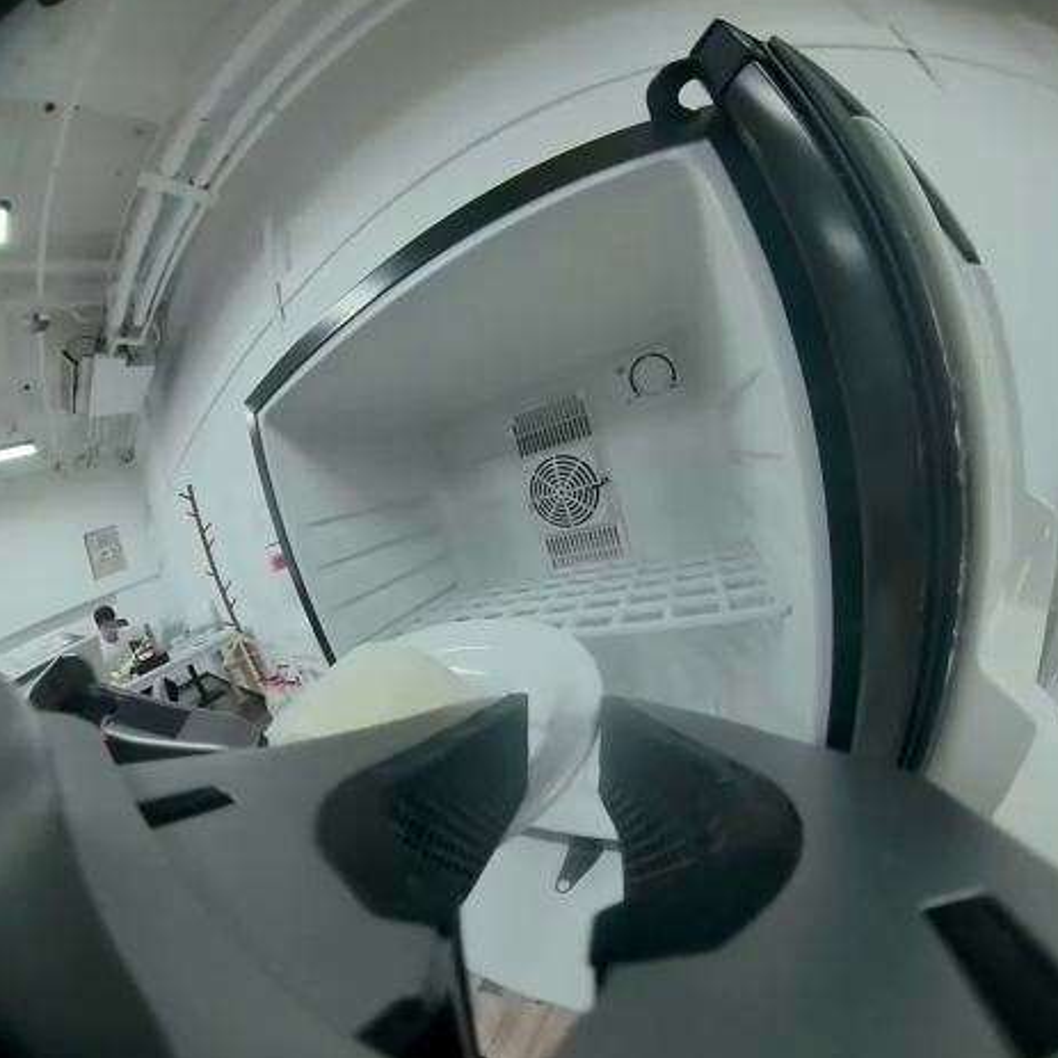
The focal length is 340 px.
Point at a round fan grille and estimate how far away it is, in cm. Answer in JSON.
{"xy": [565, 492], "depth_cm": 37.0}
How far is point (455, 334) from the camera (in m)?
0.227
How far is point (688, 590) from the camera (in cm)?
23.8
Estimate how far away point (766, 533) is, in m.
0.206
